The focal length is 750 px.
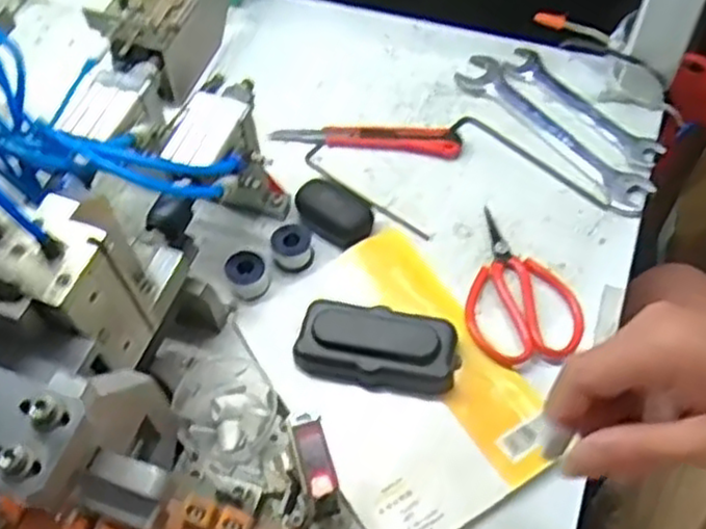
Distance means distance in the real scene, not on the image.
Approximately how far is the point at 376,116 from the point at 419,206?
10.4 centimetres

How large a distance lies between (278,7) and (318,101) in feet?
0.380

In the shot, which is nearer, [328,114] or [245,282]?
[245,282]

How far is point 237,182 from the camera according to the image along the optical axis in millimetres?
487

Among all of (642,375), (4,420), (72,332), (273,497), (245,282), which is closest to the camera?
(4,420)

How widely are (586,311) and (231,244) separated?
0.879 ft

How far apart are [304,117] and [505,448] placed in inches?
12.73

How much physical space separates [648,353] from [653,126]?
35.4cm

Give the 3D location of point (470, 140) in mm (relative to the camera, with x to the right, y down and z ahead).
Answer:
(95, -100, 611)

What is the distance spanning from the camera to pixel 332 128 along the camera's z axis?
0.623 metres

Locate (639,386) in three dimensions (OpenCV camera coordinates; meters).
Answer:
(0.123, 0.052, 0.324)

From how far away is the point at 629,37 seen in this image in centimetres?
61.8

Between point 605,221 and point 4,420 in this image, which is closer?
point 4,420

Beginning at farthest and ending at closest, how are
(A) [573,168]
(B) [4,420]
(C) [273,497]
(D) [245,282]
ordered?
(A) [573,168]
(D) [245,282]
(C) [273,497]
(B) [4,420]

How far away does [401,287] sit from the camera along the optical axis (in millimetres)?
546

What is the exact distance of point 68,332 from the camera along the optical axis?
1.169ft

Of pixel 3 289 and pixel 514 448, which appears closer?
pixel 3 289

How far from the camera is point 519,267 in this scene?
548 mm

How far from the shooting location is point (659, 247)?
1128 mm

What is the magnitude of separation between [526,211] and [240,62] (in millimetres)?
284

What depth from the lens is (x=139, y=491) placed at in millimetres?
309

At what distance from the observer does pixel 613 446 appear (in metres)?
0.325

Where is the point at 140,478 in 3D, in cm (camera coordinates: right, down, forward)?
(-8.8, 8.9, 31.1)
